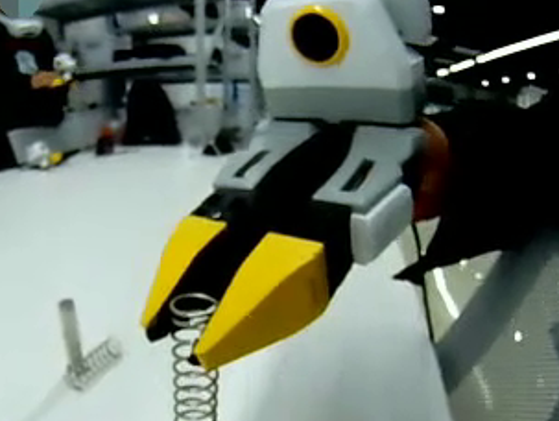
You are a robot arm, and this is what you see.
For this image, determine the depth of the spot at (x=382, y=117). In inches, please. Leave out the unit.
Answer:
6.7
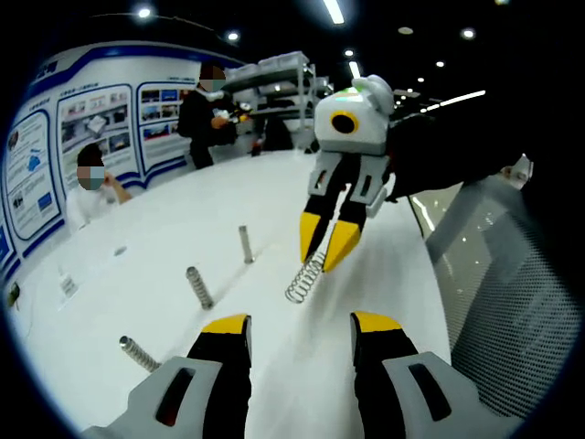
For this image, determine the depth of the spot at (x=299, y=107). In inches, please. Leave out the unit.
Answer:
78.2
